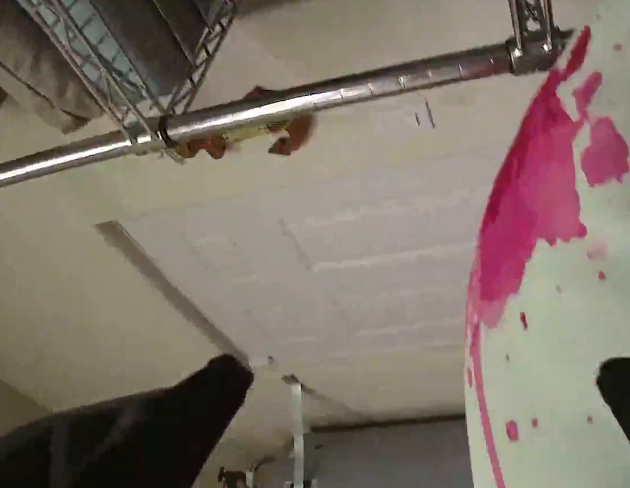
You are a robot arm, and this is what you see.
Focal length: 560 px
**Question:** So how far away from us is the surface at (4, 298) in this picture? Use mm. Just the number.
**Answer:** 1880

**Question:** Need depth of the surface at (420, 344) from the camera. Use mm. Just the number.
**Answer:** 1833

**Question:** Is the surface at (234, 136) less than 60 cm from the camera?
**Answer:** Nope.

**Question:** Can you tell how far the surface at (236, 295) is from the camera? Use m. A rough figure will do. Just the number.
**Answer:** 1.75

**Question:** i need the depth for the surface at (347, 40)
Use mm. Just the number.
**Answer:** 993

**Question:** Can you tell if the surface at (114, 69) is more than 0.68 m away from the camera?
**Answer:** Nope.

